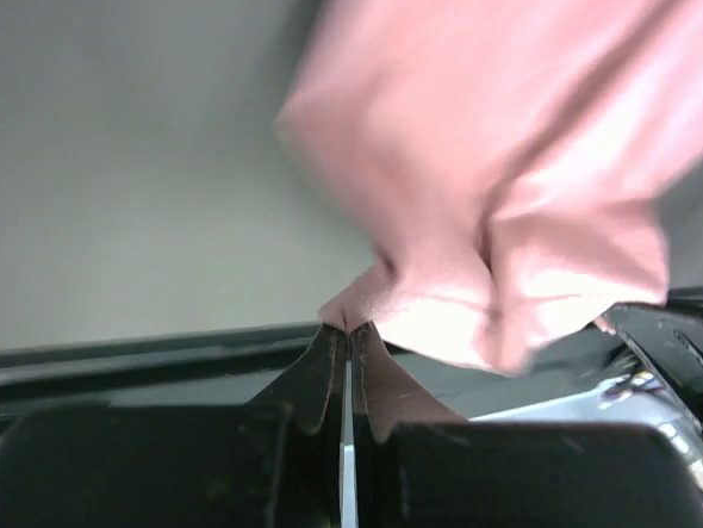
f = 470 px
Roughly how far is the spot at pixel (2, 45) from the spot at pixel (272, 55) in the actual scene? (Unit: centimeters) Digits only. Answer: 7.2
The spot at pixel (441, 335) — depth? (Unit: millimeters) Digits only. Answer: 204
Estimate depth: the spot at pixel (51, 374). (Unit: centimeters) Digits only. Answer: 21.7
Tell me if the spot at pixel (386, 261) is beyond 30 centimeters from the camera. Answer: no
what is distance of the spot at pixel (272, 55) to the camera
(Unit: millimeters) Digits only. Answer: 146
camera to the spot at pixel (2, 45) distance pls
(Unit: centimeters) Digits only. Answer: 12.1
